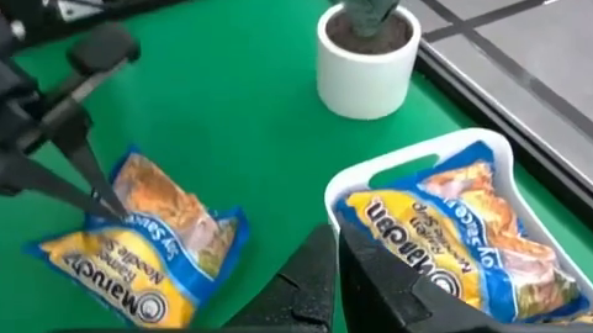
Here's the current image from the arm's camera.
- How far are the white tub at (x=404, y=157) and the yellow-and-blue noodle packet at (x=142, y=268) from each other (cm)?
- About 19.5 centimeters
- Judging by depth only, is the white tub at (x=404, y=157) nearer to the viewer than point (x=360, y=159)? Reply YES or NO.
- YES
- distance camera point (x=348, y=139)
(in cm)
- About 38.8 centimeters
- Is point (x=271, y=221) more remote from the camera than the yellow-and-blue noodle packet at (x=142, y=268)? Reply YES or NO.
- YES
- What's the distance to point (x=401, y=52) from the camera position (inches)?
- About 13.8 inches
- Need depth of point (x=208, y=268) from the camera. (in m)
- About 0.283 meters
